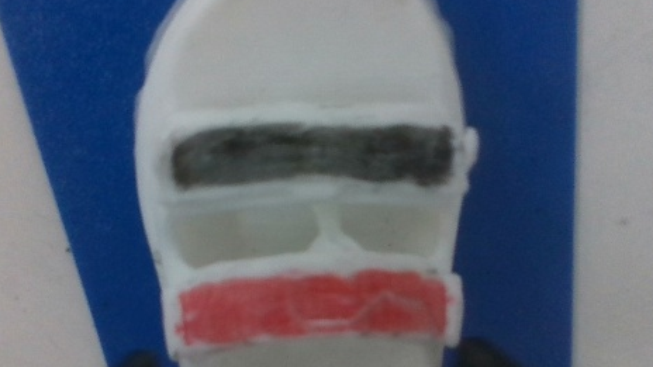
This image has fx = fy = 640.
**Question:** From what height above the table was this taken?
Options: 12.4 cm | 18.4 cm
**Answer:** 12.4 cm

